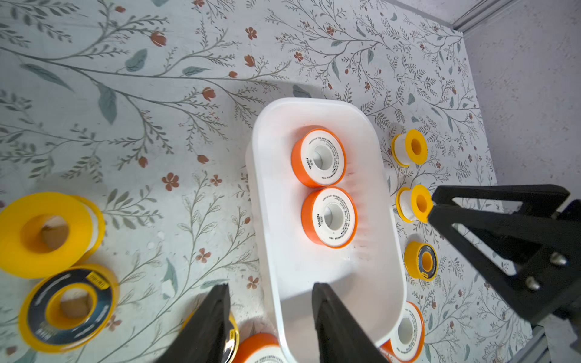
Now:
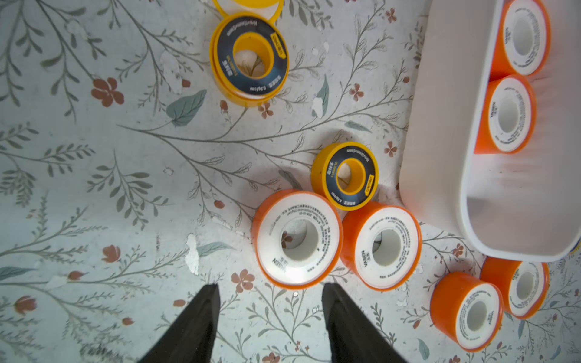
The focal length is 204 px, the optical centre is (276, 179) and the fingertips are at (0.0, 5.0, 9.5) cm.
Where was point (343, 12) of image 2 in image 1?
[169, 200]
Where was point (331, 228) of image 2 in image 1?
out of view
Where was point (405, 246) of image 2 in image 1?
out of view
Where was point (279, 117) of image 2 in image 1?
[129, 320]
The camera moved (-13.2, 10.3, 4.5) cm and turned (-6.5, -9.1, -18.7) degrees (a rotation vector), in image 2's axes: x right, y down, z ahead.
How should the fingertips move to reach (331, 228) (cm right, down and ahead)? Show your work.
In image 1: out of view, so can't triangulate
Estimated depth ≈ 16.5 cm
Right of the camera ≈ 4.5 cm
Down from the camera ≈ 3.7 cm
Offset = (right, down, depth) − fingertips = (4.5, 3.7, 16.5) − (0.0, 5.0, 9.5) = (4.5, -1.3, 7.0) cm
Between the fingers? no
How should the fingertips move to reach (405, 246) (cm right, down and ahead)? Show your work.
In image 1: out of view, so can't triangulate
Estimated depth ≈ 18.5 cm
Right of the camera ≈ 11.7 cm
Down from the camera ≈ 5.7 cm
Offset = (right, down, depth) − fingertips = (11.7, 5.7, 18.5) − (0.0, 5.0, 9.5) = (11.7, 0.7, 9.0) cm
Between the fingers? no
